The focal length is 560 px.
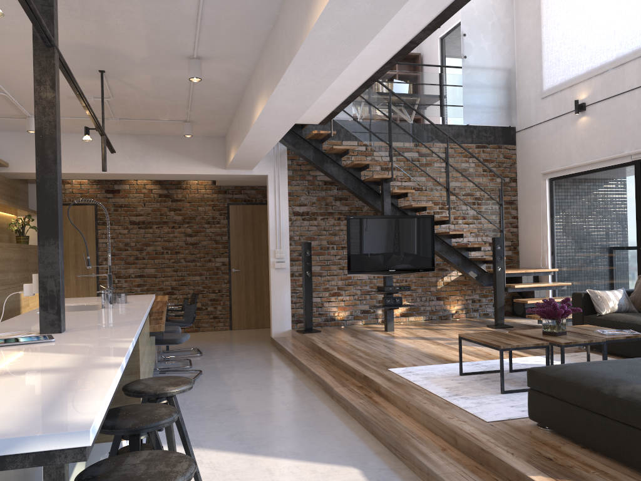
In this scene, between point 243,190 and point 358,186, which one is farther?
point 243,190

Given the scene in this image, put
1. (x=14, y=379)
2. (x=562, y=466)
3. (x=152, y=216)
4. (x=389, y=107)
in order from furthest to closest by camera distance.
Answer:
(x=152, y=216)
(x=389, y=107)
(x=562, y=466)
(x=14, y=379)

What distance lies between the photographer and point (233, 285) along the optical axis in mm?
9298

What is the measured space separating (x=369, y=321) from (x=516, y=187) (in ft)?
10.4

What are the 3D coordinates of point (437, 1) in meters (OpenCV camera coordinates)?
(0.76, -1.60, 3.58)

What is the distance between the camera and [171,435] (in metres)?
2.96

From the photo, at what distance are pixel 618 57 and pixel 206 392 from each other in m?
6.09

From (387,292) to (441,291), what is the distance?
1435 millimetres

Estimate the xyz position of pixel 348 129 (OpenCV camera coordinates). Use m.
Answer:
(0.36, -1.51, 6.99)

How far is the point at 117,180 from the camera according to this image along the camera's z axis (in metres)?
8.85

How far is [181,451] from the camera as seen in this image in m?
3.61

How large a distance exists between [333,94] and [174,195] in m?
4.33

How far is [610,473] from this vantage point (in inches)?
102

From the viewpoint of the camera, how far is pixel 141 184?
8.95 meters

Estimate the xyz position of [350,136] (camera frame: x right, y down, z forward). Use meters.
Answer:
(0.43, -1.63, 8.01)

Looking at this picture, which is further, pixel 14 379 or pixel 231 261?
pixel 231 261

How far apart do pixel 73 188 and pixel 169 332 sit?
12.5 feet

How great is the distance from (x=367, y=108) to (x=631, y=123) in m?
3.13

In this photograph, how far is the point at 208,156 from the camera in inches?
295

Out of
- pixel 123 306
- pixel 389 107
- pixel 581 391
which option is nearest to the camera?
pixel 581 391

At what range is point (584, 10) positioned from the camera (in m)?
7.19

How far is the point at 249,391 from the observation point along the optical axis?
5125 millimetres

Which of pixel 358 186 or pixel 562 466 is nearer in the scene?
pixel 562 466
